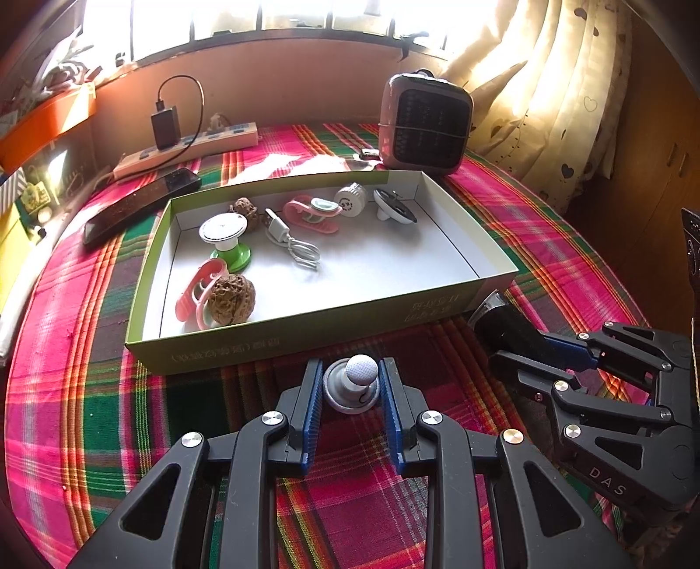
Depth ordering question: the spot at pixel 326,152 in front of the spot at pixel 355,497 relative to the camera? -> no
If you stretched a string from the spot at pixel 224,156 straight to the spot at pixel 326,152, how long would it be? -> around 15cm
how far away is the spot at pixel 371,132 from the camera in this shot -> around 45cm
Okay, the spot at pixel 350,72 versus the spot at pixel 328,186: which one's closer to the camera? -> the spot at pixel 328,186
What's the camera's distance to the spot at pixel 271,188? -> around 21cm
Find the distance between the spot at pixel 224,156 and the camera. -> around 32cm
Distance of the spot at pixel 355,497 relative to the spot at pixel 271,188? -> around 23cm
